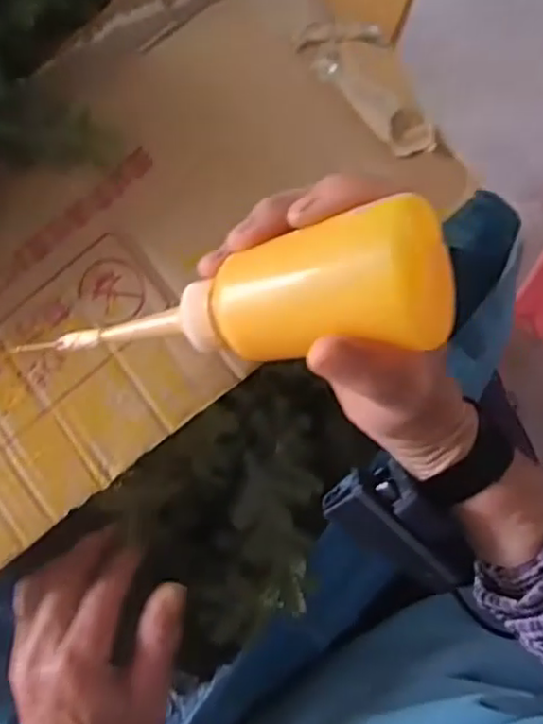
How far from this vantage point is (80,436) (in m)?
0.34

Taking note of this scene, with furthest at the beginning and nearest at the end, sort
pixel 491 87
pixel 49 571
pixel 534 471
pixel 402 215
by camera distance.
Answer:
pixel 491 87
pixel 49 571
pixel 534 471
pixel 402 215

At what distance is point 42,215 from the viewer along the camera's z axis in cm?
34.8

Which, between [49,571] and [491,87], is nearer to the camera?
[49,571]

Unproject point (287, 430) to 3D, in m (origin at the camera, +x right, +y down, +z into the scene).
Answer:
(0.010, 0.045, 0.431)

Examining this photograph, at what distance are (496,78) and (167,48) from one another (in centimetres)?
89.2

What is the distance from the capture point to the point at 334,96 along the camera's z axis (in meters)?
0.33

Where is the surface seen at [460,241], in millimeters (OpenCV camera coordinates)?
(128, -82, 441)

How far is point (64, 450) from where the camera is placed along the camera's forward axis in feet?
1.11

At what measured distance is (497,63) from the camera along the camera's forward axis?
107.9 cm

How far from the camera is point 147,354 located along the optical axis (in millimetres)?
338

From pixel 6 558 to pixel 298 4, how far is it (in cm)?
32.3

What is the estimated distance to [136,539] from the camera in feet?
1.20

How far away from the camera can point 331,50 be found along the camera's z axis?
336mm

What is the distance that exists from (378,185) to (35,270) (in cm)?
19.5

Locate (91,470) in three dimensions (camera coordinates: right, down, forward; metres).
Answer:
(-0.092, 0.055, 0.336)

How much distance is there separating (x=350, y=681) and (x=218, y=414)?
195mm

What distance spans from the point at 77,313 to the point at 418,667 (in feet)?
0.98

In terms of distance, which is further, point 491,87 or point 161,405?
point 491,87

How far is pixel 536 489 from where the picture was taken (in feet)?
1.04

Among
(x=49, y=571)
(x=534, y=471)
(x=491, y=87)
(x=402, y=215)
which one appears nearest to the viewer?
(x=402, y=215)

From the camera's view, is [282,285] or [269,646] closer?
[282,285]

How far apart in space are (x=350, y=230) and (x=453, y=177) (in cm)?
12.6
